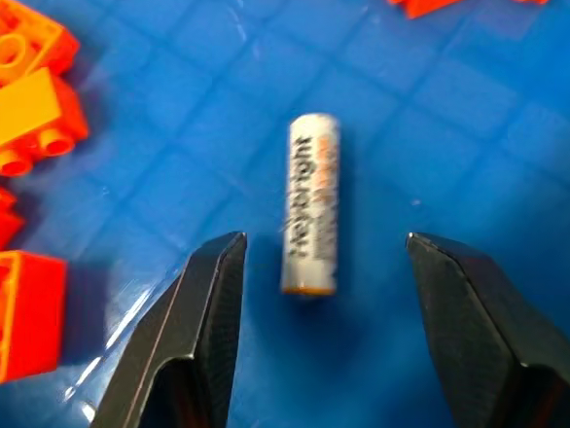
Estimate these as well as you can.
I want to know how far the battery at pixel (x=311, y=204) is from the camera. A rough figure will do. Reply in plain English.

In camera coordinates, the battery at pixel (x=311, y=204) has a depth of 11 cm.

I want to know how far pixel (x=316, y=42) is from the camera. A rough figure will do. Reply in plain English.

In camera coordinates, pixel (x=316, y=42) has a depth of 14 cm.

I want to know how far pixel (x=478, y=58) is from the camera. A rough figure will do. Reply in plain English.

In camera coordinates, pixel (x=478, y=58) has a depth of 13 cm.

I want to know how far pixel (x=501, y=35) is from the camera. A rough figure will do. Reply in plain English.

In camera coordinates, pixel (x=501, y=35) has a depth of 13 cm.

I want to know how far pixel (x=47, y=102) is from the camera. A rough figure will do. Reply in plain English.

In camera coordinates, pixel (x=47, y=102) has a depth of 12 cm.

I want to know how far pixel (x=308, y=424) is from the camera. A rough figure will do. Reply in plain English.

In camera coordinates, pixel (x=308, y=424) has a depth of 10 cm.

